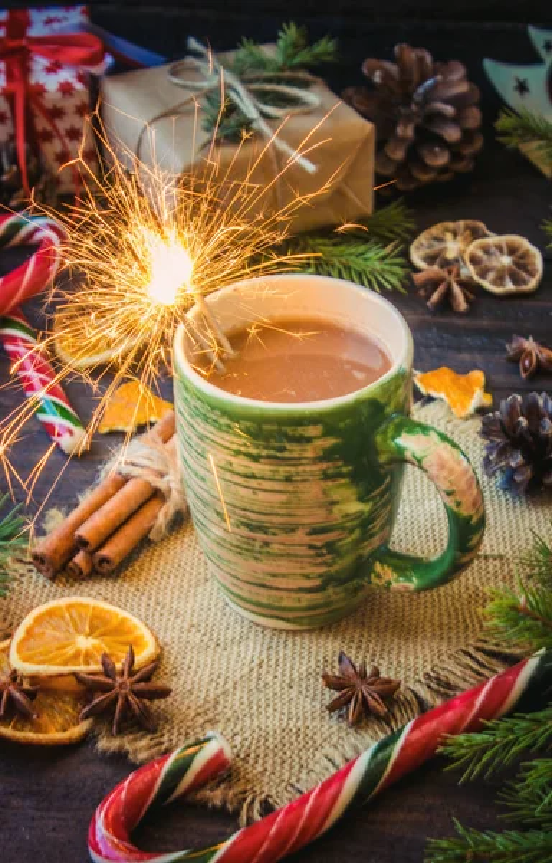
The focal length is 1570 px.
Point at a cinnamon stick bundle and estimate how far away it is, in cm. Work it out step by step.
Position in the image: (105, 521)
Edge pixels: (52, 577), (174, 417)
Size in pixels = sqrt((174 - 52)**2 + (577 - 417)**2) = 201 px
Real size ~ 7.5 cm
Depth = focal length * real size / size in pixels = 1570 * 7.5 / 201 = 58.6 cm
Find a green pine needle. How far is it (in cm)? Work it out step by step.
Position in the image: (263, 68)
Edge pixels: (204, 128), (328, 36)
Size in pixels = sqrt((328 - 204)**2 + (128 - 36)**2) = 154 px
Real size ~ 7.5 cm
Depth = focal length * real size / size in pixels = 1570 * 7.5 / 154 = 76.5 cm
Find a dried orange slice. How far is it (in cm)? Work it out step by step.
Position in the image: (78, 637)
Edge pixels: (12, 643), (151, 632)
Size in pixels = sqrt((151 - 12)**2 + (643 - 632)**2) = 139 px
Real size ~ 4.9 cm
Depth = focal length * real size / size in pixels = 1570 * 4.9 / 139 = 55.3 cm
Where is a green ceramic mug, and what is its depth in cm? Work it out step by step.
Position in the image: (315, 468)
Edge pixels: (266, 278), (350, 609)
Size in pixels = sqrt((350 - 266)**2 + (609 - 278)**2) = 341 px
Real size ~ 11.2 cm
Depth = focal length * real size / size in pixels = 1570 * 11.2 / 341 = 51.6 cm
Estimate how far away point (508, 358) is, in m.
0.675
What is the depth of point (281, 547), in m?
0.520
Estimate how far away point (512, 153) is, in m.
0.834
